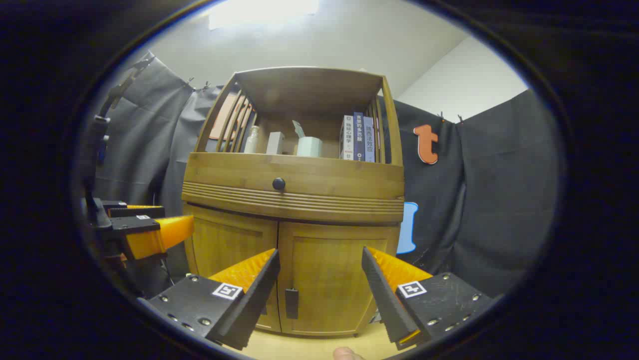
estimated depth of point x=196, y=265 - 310 mm.
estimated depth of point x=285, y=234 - 345 mm.
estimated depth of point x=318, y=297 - 329 mm.
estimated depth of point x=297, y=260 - 340 mm.
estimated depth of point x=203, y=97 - 934 mm.
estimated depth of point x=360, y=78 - 430 mm.
